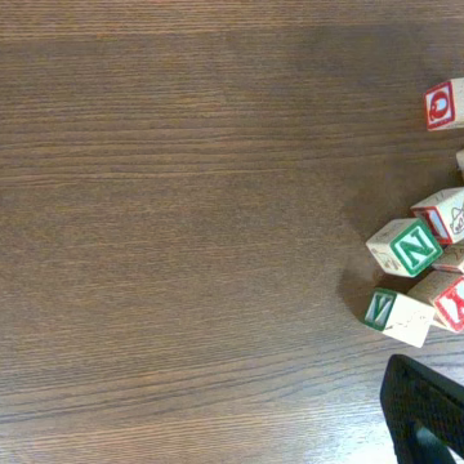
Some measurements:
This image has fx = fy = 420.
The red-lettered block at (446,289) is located 26.6 centimetres from the end effector's fingertips.
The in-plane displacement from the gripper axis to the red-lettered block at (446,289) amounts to 18.4 centimetres right and 9.0 centimetres down.
